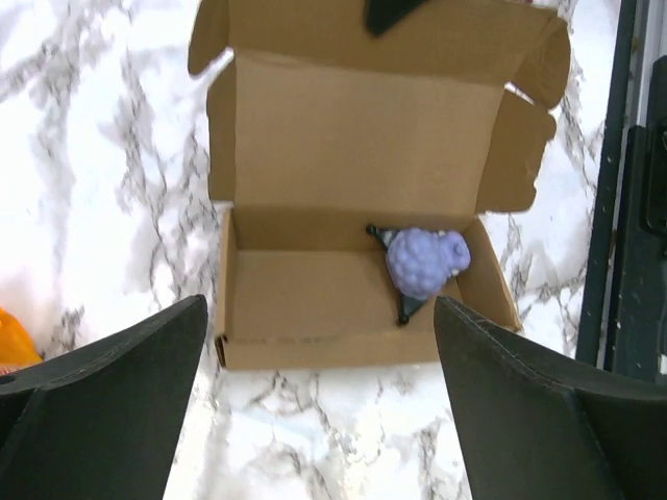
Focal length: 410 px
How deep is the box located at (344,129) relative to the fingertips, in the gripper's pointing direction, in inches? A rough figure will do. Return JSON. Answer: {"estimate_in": 6}
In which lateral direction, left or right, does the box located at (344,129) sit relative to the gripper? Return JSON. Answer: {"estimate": "right"}
